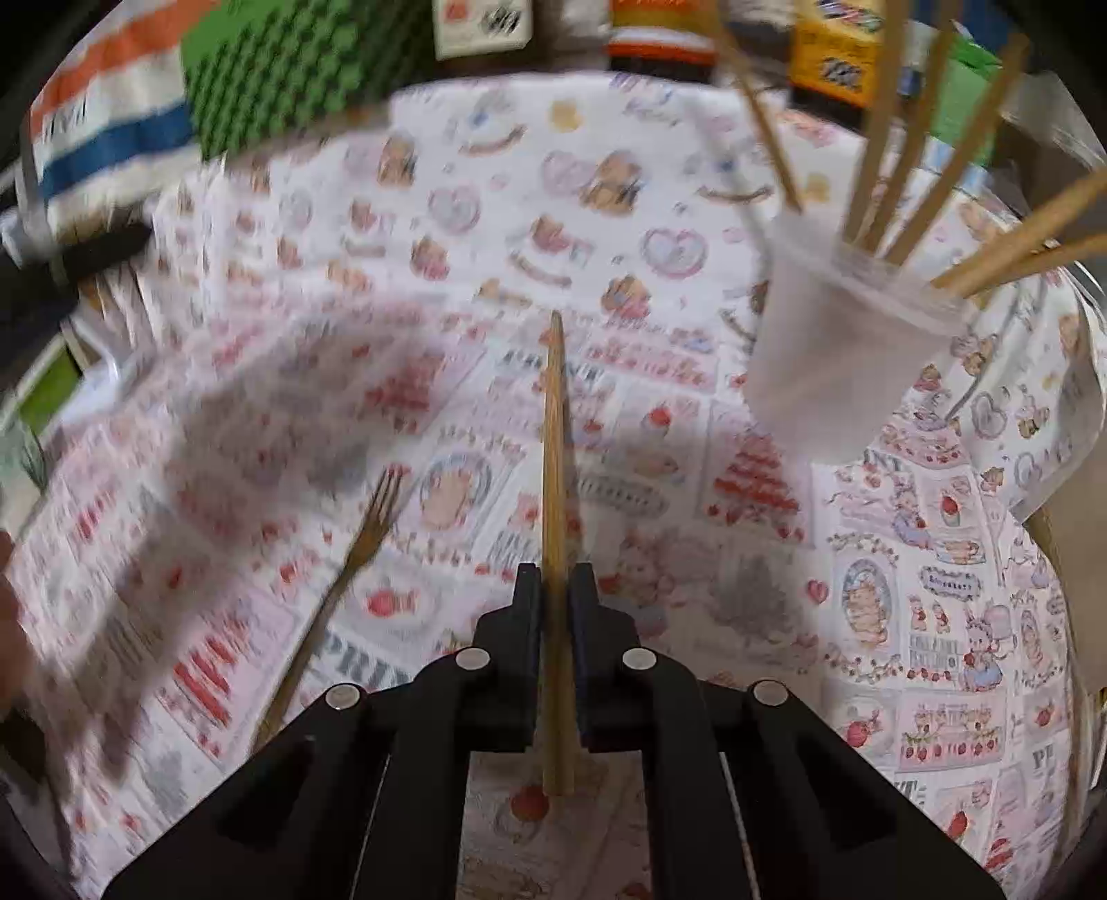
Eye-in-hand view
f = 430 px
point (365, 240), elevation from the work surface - 4.5 centimetres
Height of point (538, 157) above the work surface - 9.8 centimetres
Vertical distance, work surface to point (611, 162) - 9.8 centimetres
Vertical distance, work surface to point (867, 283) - 9.3 centimetres
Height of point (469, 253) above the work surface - 3.4 centimetres
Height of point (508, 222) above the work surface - 5.6 centimetres
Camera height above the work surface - 13.5 centimetres
